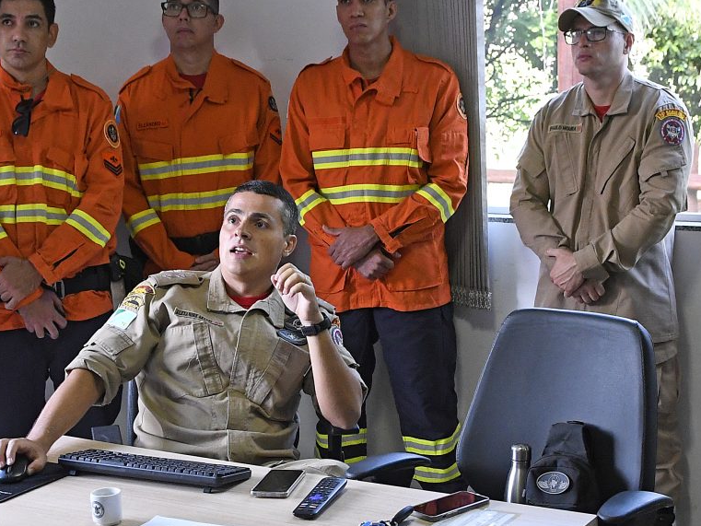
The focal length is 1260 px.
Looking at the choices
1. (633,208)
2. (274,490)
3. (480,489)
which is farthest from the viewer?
(633,208)

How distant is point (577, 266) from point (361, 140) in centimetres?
88

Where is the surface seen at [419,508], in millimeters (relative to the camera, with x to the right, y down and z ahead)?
(130, 461, 2342)

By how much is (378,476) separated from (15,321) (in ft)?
6.36

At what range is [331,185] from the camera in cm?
432

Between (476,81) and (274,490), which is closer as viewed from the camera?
(274,490)

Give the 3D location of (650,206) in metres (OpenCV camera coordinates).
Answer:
(0.91, -0.17, 3.75)

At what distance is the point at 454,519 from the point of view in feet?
7.63

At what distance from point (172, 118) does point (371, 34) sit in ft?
2.63

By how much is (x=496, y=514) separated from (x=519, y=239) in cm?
205

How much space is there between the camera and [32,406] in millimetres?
4440

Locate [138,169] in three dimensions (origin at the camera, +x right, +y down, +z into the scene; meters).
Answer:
(-0.74, -0.32, 4.59)

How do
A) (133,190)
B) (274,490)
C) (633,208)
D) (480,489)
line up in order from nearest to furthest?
(274,490)
(480,489)
(633,208)
(133,190)

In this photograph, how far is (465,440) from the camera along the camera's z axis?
2.97m

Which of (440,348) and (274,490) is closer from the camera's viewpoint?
(274,490)

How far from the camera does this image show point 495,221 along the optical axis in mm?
4370

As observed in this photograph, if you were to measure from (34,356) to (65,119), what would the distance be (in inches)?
31.7

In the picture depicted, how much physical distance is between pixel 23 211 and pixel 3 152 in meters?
0.20

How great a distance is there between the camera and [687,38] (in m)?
4.08

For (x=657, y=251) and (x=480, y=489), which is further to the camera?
(x=657, y=251)

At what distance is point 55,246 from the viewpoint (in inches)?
169

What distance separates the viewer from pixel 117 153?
444 centimetres

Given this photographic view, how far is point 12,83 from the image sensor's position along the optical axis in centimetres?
437
